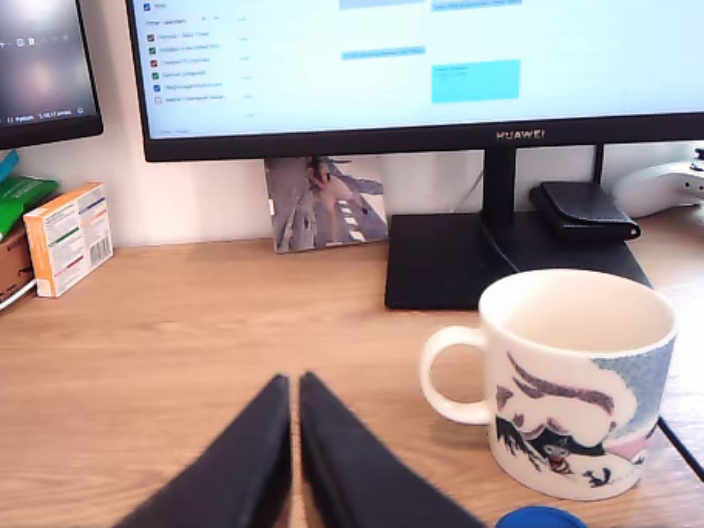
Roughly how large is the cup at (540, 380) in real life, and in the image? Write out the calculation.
Physical size ~ 10.8 cm
Opposite edges: (520, 483), (562, 269)
Size in the image = sqrt((562 - 520)**2 + (483 - 269)**2) = 218 px
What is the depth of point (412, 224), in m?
0.635
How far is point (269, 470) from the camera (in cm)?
9.9
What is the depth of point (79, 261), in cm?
61.2
